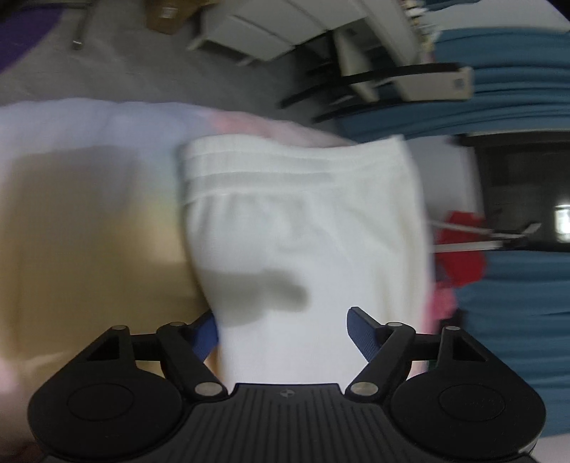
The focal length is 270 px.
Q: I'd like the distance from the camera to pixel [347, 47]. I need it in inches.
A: Seen from the camera, pixel [347, 47] lies at a depth of 43.0 in.
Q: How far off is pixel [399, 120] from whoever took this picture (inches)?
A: In this image, the depth of pixel [399, 120] is roughly 60.6 in.
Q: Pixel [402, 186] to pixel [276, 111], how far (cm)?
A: Pixel [276, 111] lies at a distance from pixel [402, 186] of about 111.7 cm.
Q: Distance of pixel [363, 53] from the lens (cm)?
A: The camera is separated from pixel [363, 53] by 126.1 cm.
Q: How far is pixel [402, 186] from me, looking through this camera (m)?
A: Pixel [402, 186] has a depth from the camera of 0.373 m.
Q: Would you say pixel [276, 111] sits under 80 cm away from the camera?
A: No
